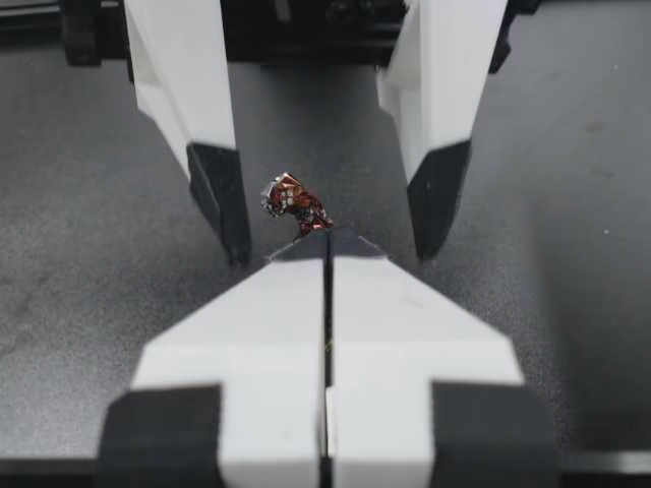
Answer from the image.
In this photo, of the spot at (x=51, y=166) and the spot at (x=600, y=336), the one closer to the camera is the spot at (x=600, y=336).
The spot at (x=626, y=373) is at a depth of 36 cm.
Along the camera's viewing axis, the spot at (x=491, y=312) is 39 cm out.
